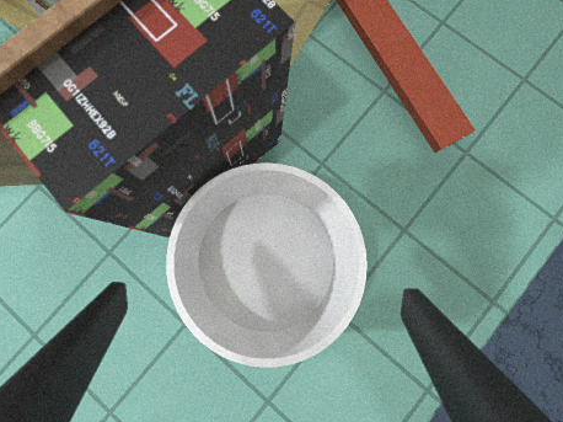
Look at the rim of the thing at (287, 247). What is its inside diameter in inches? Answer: 3.0
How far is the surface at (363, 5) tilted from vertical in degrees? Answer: 90
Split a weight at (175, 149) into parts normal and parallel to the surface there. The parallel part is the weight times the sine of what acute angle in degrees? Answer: 90
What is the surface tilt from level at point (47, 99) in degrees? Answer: 0
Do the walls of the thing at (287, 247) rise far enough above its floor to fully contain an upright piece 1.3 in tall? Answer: yes
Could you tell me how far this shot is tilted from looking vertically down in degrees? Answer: 8
